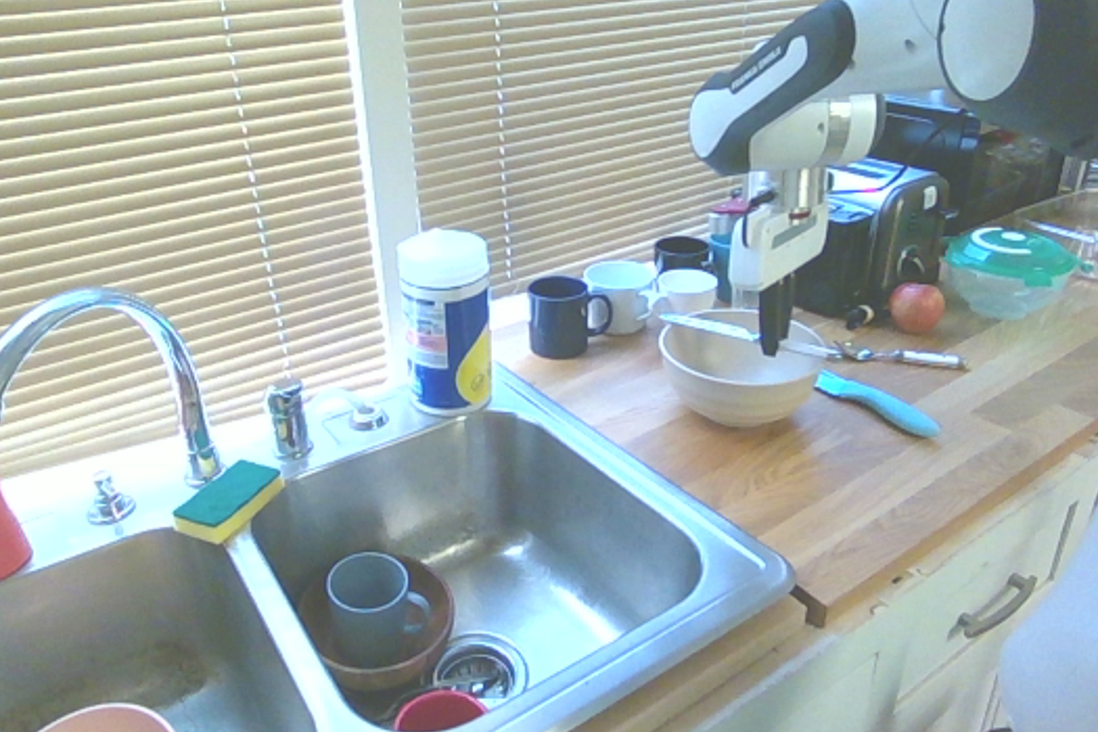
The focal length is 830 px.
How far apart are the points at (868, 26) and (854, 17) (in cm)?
1.4
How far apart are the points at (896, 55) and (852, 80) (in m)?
0.04
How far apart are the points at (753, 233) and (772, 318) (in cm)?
13.7
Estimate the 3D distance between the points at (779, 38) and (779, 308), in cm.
35.9
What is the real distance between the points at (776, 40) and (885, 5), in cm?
10.0
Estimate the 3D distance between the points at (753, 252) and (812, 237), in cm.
15.3
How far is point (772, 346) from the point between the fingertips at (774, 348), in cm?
1.4
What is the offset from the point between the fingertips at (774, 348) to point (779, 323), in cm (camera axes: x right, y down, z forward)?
-0.6, -3.0, -3.0
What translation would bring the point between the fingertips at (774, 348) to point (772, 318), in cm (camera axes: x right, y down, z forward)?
-1.2, -3.5, -2.7
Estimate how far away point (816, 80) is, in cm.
62.7
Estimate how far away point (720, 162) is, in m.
0.78
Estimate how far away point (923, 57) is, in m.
0.56
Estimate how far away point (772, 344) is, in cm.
95.0
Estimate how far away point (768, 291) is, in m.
0.93
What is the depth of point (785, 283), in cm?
93.1
